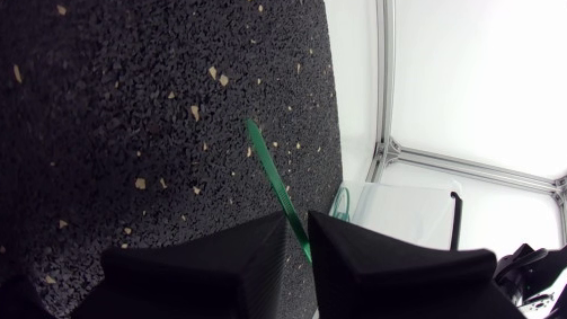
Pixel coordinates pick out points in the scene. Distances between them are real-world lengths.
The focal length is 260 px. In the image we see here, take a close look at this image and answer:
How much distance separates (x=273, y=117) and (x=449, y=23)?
54.6 centimetres

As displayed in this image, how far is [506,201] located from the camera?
1.937 ft

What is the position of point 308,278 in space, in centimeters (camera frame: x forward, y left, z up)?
(33.8, -3.3, -17.1)

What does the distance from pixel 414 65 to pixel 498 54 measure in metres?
0.23

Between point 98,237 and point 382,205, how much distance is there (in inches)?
12.96

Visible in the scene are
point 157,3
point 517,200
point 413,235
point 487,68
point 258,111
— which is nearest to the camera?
point 157,3

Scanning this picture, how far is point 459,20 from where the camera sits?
0.42 meters

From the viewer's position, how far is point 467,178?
0.69 m

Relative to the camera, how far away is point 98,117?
0.07m

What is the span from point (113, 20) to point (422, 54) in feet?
2.14

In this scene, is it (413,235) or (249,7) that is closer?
(249,7)

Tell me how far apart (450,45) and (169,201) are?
0.65m

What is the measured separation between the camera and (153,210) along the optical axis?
97 mm

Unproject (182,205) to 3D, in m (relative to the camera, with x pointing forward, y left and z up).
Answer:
(0.111, 0.047, -0.022)

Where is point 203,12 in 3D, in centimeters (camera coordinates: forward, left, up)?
(9.4, 3.6, 6.3)

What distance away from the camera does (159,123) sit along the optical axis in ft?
0.30

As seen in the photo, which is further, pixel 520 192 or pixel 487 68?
pixel 520 192

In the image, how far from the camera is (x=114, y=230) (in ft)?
0.26

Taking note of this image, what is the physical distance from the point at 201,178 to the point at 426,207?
29.6cm

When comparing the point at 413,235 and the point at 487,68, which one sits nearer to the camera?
the point at 413,235

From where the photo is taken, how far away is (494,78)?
1.501 feet

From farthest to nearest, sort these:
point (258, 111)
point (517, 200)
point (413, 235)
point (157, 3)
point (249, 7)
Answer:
1. point (517, 200)
2. point (413, 235)
3. point (258, 111)
4. point (249, 7)
5. point (157, 3)

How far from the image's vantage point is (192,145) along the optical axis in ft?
0.36
